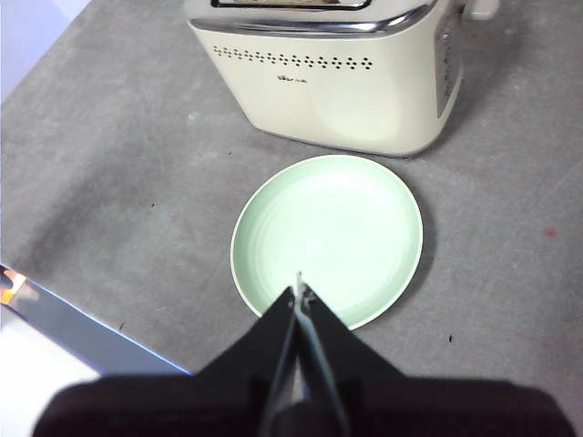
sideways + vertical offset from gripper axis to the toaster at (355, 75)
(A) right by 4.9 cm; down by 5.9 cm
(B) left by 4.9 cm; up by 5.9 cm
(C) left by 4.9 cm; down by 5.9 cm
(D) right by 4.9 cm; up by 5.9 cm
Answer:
(D) right by 4.9 cm; up by 5.9 cm
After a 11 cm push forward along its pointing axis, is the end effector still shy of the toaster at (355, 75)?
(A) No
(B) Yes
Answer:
(B) Yes
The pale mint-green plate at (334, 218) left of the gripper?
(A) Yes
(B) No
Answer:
(B) No
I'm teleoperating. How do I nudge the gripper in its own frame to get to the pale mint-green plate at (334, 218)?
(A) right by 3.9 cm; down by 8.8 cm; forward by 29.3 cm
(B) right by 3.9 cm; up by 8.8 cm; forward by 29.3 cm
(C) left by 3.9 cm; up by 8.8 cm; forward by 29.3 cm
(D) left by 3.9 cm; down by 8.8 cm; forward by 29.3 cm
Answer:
(A) right by 3.9 cm; down by 8.8 cm; forward by 29.3 cm
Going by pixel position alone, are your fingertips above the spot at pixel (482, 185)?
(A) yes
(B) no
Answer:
(B) no
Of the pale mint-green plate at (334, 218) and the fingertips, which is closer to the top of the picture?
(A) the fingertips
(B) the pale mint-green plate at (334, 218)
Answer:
(B) the pale mint-green plate at (334, 218)
